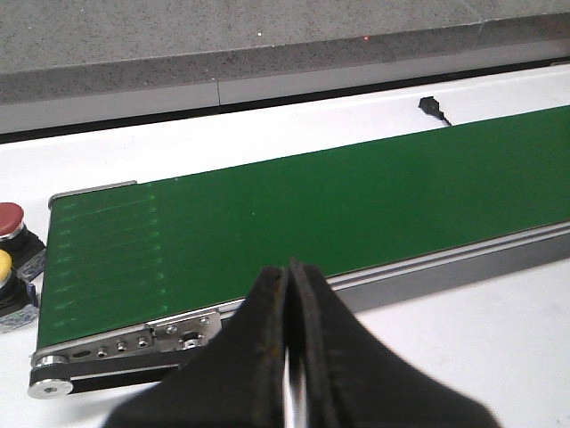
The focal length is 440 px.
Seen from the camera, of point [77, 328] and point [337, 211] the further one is point [337, 211].
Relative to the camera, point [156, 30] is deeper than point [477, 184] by 14.1 cm.
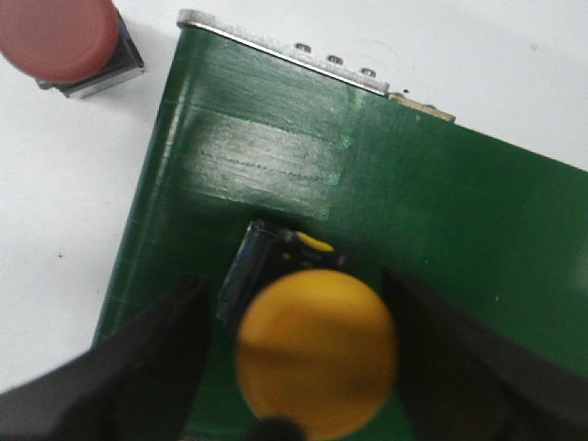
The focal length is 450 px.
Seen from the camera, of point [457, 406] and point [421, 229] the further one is point [421, 229].
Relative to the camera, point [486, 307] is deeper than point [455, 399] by 11.8 cm.
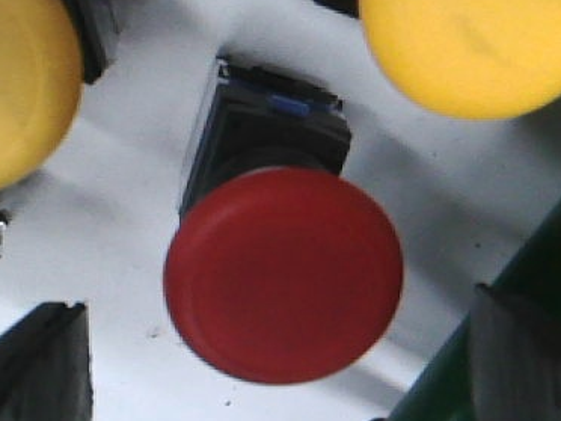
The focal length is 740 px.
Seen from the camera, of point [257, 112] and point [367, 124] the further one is point [367, 124].
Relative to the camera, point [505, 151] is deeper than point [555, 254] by 5.9 cm.
